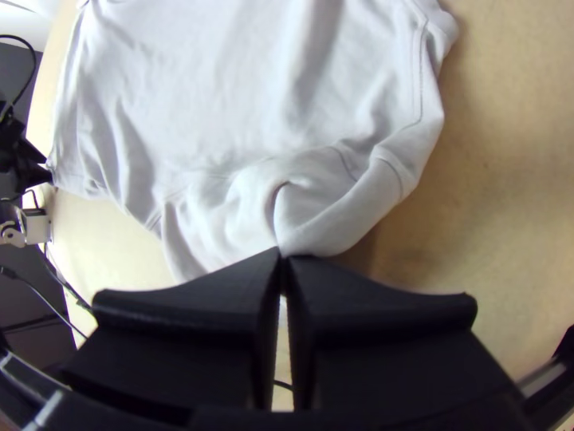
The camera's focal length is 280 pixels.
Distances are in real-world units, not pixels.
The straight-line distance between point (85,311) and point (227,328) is 50.3cm.
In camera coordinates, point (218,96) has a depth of 21.0cm.
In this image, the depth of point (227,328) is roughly 3.9cm.
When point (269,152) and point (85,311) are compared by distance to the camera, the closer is point (269,152).
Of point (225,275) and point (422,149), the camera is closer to point (225,275).
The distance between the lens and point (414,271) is 17.0cm.
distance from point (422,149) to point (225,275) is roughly 12.1cm
